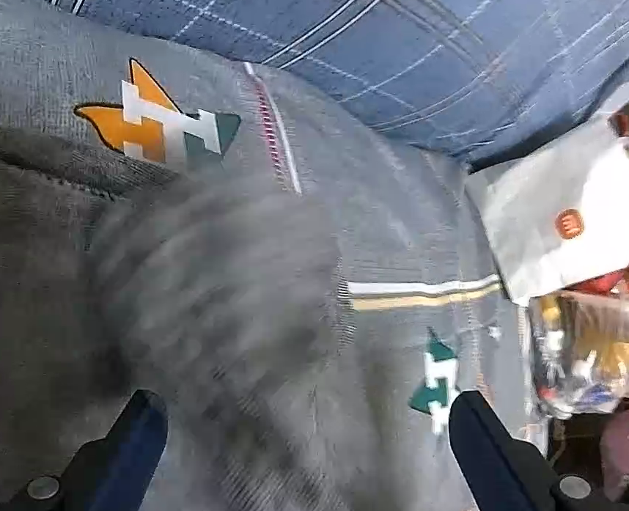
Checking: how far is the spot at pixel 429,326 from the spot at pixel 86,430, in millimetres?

276

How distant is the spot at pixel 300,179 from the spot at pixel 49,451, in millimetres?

216

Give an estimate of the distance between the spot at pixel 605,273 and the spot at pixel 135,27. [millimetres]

536

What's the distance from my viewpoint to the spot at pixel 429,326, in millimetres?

352

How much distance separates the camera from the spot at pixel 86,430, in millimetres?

138

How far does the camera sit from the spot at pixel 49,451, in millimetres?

124

